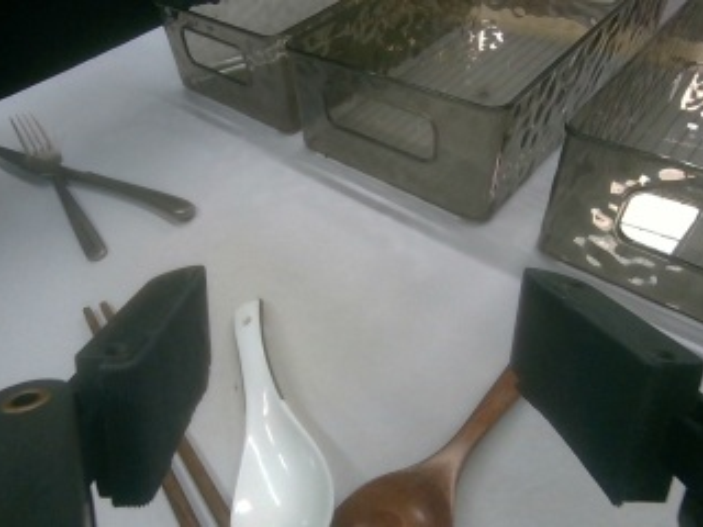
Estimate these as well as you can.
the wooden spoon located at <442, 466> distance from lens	184 mm
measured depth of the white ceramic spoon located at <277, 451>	192 mm
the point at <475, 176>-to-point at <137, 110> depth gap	153 mm
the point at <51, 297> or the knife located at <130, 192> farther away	The knife located at <130, 192>
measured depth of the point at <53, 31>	713 mm
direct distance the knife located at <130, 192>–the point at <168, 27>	157 mm
